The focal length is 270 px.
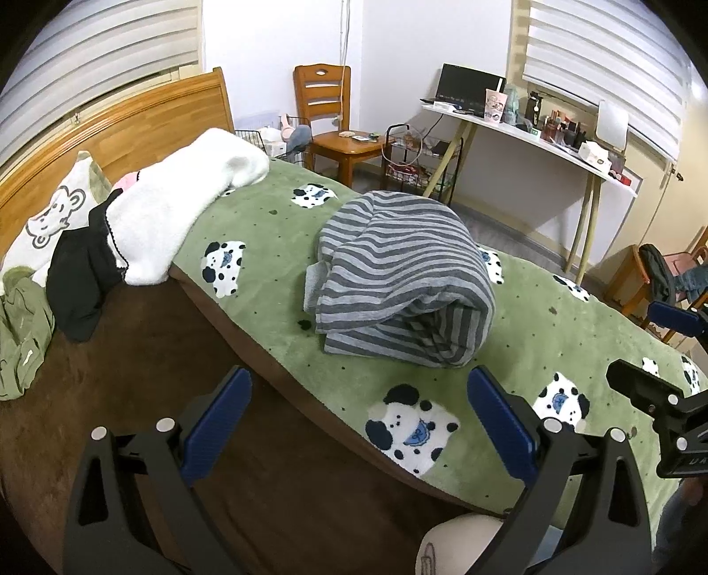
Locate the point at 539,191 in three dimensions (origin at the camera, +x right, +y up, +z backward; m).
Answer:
(1.038, 0.577, -1.204)

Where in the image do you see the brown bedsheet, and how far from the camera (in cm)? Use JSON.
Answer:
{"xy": [133, 376], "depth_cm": 36.6}

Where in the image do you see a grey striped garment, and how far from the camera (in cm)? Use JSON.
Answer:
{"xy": [398, 279], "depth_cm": 27.7}

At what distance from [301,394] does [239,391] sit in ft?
0.785

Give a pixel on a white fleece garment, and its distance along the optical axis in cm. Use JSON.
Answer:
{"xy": [177, 208], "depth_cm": 45.7}

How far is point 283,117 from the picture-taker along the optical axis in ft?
3.762

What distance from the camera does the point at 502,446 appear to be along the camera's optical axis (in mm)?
73

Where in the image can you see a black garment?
(80, 274)

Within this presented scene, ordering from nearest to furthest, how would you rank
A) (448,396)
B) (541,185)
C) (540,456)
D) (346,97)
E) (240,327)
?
1. (540,456)
2. (448,396)
3. (240,327)
4. (541,185)
5. (346,97)

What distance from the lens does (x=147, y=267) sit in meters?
0.503

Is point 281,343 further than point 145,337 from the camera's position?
No

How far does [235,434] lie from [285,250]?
0.295 metres

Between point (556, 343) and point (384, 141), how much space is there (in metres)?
1.402

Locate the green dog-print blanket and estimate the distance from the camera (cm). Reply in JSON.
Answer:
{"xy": [553, 345], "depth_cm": 29.7}

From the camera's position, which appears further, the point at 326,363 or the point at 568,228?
the point at 568,228

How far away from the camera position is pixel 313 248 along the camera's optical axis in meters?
0.429

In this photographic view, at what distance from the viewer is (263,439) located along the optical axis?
12.81 inches

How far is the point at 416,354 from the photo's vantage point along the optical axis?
0.983 ft

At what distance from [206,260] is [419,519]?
0.520 m

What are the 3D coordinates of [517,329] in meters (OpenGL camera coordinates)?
(0.215, -0.048, -0.314)

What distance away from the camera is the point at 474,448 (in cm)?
23.2

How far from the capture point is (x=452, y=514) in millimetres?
254
